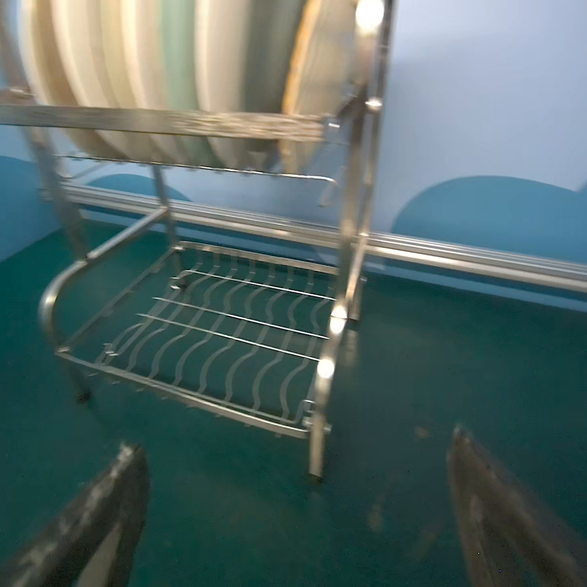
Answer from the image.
| the rack at (335, 326) side relative to gripper (left/right) | Right |
| fingers to the rack at (335, 326) forward along the gripper's axis | 19 cm |
